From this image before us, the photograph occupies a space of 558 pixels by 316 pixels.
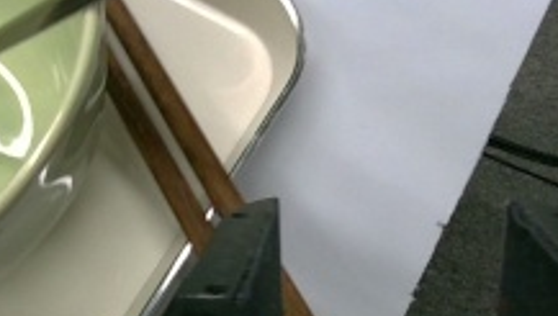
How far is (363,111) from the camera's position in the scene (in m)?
0.178

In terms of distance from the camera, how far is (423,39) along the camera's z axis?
0.622ft

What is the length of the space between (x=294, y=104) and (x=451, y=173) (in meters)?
0.054

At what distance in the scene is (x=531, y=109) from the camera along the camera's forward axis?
89.4 cm

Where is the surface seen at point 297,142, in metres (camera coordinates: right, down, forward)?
(0.006, -0.004, 0.172)

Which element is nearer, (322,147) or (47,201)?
(47,201)

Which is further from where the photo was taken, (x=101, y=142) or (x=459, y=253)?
(x=459, y=253)

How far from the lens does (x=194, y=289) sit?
0.074 m

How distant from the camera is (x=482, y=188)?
837 millimetres

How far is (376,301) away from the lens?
15.4cm

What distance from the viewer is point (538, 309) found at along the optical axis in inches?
3.10

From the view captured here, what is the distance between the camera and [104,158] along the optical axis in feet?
0.541

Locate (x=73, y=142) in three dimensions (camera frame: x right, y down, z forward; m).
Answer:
(-0.037, -0.002, 0.106)

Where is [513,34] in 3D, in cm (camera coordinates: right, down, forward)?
(8.3, -4.4, 19.3)

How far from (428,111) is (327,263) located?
61 mm

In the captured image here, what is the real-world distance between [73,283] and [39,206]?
0.052m

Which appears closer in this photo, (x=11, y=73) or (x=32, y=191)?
(x=32, y=191)

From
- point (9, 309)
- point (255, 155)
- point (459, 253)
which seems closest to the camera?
point (9, 309)

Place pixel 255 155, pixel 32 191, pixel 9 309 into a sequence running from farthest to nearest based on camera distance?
pixel 255 155
pixel 9 309
pixel 32 191

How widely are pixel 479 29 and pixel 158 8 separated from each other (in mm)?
108

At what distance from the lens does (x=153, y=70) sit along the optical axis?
0.541 feet

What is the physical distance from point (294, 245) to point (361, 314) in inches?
1.08

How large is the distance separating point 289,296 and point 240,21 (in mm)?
89
